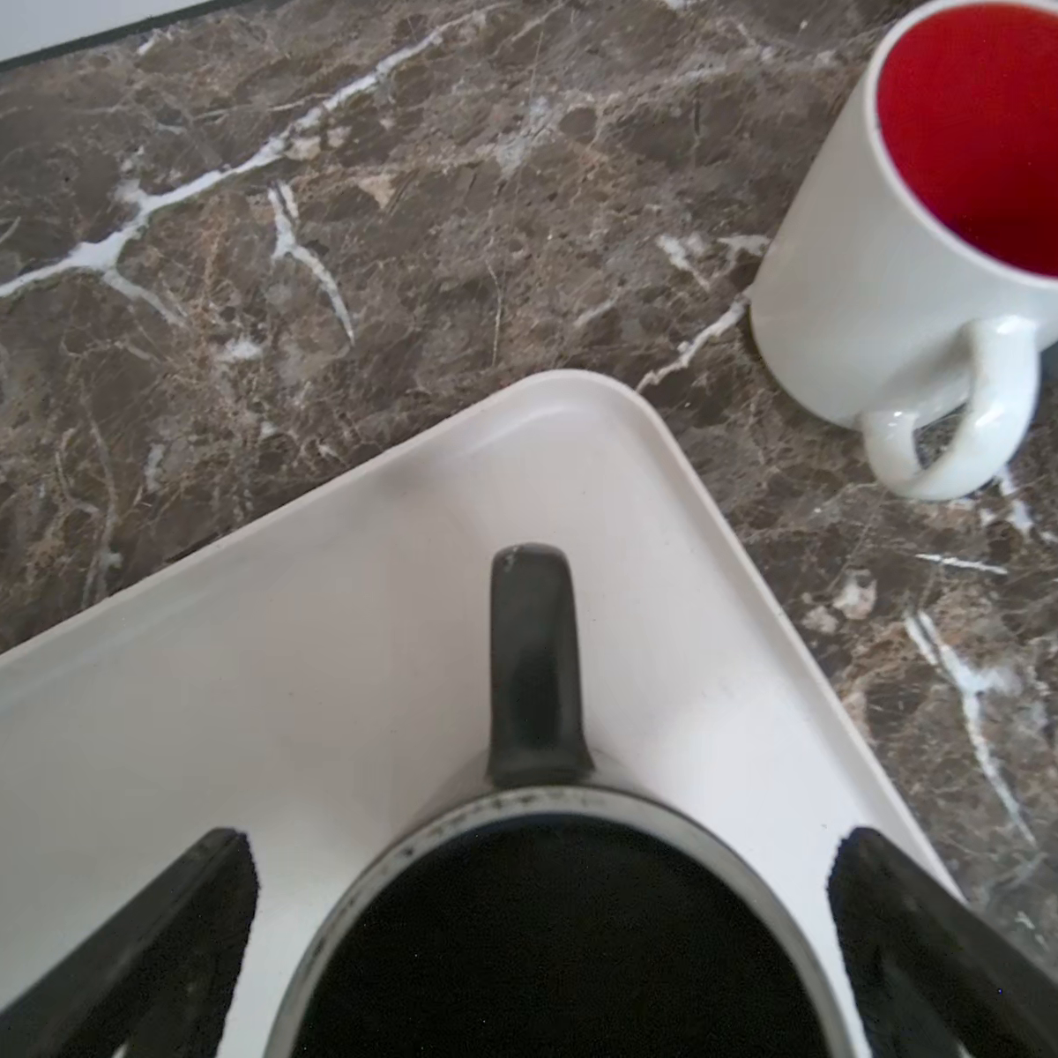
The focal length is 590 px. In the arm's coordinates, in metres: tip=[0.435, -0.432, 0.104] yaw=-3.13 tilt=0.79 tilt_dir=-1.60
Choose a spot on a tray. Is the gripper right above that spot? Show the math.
Tray: at (269, 692)
Spot straight below the gripper: (521, 813)
Gap right in the picture ≈ -0.076 m
Gap up in the picture ≈ 0.032 m
Picture right, in the arm's axes = (cos(yaw), sin(yaw)) = (cos(-3.13), sin(-3.13)) = (-1.000, -0.012)
Picture up, in the arm's axes = (-sin(yaw), cos(yaw)) = (0.012, -1.000)
Move = gap right · picture right + gap up · picture up = -0.076 · (-1.000, -0.012) + 0.032 · (0.012, -1.000) = (0.076, -0.031) m
Target = tip + move = (0.435, -0.432) + (0.076, -0.031) = (0.511, -0.463) m
Length of the move = √(0.076² + (-0.031)²) = 0.082 m
Lined up (within 0.02 m)? 0.082 ≥ 0.02, so no
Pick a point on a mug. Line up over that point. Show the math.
Mug: at (1009, 185)
Spot straight below the gripper: (521, 813)
Gap right in the picture ≈ 0.146 m
Gap up in the picture ≈ 0.167 m
Picture right, in the arm's axes = (cos(yaw), sin(yaw)) = (cos(-3.13), sin(-3.13)) = (-1.000, -0.012)
Picture up, in the arm's axes = (-sin(yaw), cos(yaw)) = (0.012, -1.000)
Move = gap right · picture right + gap up · picture up = 0.146 · (-1.000, -0.012) + 0.167 · (0.012, -1.000) = (-0.144, -0.169) m
Target = tip + move = (0.435, -0.432) + (-0.144, -0.169) = (0.291, -0.601) m
Length of the move = √((-0.144)² + (-0.169)²) = 0.222 m
Lined up before moving (within 0.02 m)? 0.222 ≥ 0.02, so no
